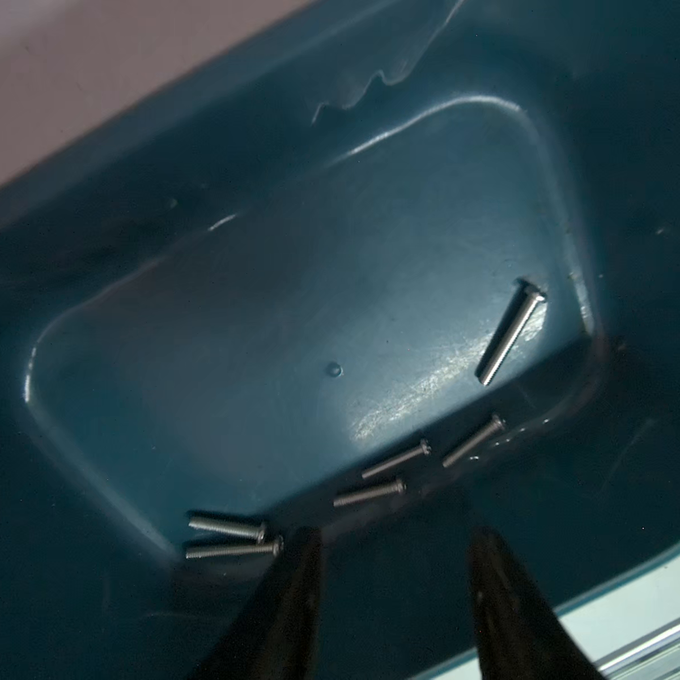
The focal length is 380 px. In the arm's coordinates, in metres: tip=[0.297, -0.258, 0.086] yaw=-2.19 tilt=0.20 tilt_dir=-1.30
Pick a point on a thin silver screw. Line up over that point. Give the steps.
Thin silver screw: pixel (386, 489)
Spot straight below the gripper: (371, 403)
Offset right in the picture: about 0.006 m
Offset up in the picture: about -0.043 m
Picture right, in the arm's axes = (cos(yaw), sin(yaw)) = (cos(-2.19), sin(-2.19)) = (-0.580, -0.814)
Picture up, in the arm's axes = (-sin(yaw), cos(yaw)) = (0.814, -0.580)
Move = offset right * picture right + offset up * picture up = 0.006 * (-0.580, -0.814) + (-0.043) * (0.814, -0.580) = (-0.038, 0.020) m
Target = tip + move = (0.297, -0.258) + (-0.038, 0.020) = (0.259, -0.238) m
Length of the move = sqrt((-0.038)^2 + 0.020^2) = 0.043 m
Lined up already (within 0.02 m)? 0.043 >= 0.02, so no
